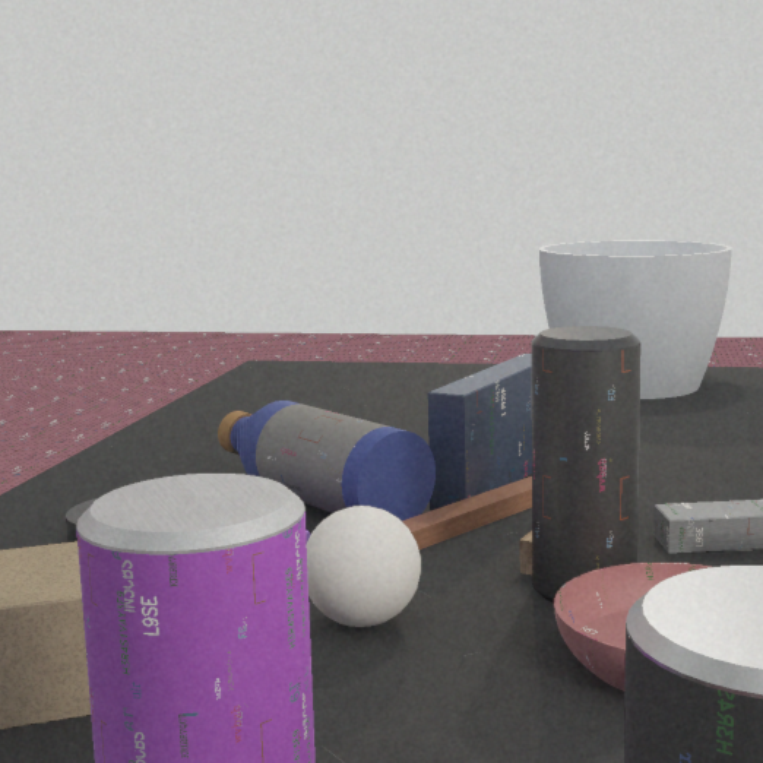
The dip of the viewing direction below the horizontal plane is 11°.
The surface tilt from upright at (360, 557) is 28°.
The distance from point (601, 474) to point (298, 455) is 227 mm.
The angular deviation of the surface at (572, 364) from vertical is 0°.
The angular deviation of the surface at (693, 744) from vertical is 0°.
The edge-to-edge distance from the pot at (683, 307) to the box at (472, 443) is 192 mm.
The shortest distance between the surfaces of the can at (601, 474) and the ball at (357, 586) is 61 mm.
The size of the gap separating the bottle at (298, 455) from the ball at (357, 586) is 88 mm.
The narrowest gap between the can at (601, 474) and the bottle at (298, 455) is 115 mm.
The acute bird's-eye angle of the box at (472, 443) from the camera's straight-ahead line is 31°.
